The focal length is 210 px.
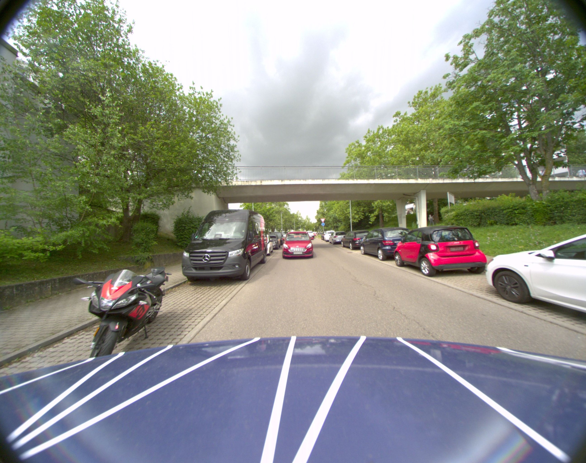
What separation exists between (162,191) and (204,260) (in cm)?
547

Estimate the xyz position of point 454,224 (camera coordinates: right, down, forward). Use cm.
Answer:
(1054, -60, 1357)

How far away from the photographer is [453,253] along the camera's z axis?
607cm

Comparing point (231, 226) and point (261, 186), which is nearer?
point (231, 226)

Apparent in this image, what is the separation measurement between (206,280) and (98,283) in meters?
3.94

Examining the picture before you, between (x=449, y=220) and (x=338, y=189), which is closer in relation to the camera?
(x=449, y=220)

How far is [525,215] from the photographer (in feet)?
31.4

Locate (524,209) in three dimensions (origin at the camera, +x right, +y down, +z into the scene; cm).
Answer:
(1060, -112, 945)

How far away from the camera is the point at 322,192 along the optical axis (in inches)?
713

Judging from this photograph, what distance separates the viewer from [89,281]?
6382 millimetres

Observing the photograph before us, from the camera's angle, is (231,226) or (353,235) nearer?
(231,226)

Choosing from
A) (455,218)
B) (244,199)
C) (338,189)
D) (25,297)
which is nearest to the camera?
(25,297)

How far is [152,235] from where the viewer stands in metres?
9.59

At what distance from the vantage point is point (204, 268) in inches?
229

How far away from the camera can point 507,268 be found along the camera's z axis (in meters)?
4.08

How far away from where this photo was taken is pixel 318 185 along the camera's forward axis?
56.2ft

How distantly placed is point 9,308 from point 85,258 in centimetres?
434

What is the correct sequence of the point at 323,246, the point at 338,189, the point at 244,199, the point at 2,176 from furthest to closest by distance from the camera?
the point at 323,246 → the point at 244,199 → the point at 338,189 → the point at 2,176

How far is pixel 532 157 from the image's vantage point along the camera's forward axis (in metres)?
9.77

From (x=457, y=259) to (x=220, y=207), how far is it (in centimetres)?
1706

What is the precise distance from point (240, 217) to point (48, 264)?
20.2 ft

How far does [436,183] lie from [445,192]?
241 cm

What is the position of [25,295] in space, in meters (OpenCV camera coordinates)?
(-6.20, 1.42, 4.74)
